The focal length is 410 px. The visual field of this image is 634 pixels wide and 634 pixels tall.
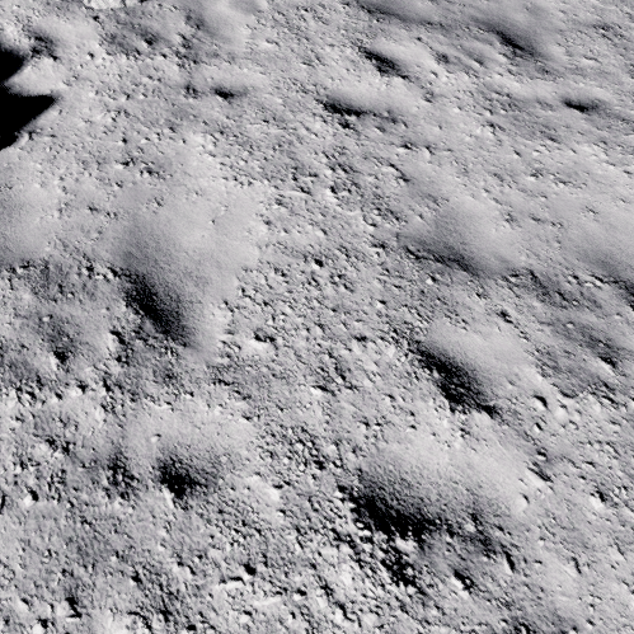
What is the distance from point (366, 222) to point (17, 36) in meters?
4.89

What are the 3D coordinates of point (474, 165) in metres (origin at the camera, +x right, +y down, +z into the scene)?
(1.61, -1.56, 4.33)

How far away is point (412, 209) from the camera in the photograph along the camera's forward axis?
3.92 metres

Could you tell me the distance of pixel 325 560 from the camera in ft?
7.87

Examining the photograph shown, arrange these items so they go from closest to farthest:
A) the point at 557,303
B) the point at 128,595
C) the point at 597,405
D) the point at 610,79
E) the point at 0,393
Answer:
the point at 128,595 → the point at 0,393 → the point at 597,405 → the point at 557,303 → the point at 610,79

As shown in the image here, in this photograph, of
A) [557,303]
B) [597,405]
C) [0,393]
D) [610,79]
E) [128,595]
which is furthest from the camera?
[610,79]

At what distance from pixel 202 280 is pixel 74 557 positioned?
2.08 meters

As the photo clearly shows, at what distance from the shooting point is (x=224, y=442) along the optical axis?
107 inches

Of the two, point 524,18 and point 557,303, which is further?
point 524,18

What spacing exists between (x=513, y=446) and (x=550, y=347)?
0.91 meters

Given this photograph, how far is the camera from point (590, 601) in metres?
2.37

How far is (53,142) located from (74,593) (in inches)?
158

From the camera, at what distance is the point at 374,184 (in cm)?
406

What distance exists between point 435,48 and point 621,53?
252 cm

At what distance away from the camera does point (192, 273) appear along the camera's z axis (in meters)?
3.38

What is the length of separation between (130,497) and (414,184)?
3629 millimetres

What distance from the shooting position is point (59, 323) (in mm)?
3051

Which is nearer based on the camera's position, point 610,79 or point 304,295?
point 304,295

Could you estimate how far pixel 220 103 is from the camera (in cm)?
456

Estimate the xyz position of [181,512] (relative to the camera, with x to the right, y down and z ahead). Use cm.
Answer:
(-86, 123, 248)

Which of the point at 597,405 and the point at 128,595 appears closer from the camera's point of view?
the point at 128,595

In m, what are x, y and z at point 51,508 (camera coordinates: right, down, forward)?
(-1.66, 1.20, 2.43)

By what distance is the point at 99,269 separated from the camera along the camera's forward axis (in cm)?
333
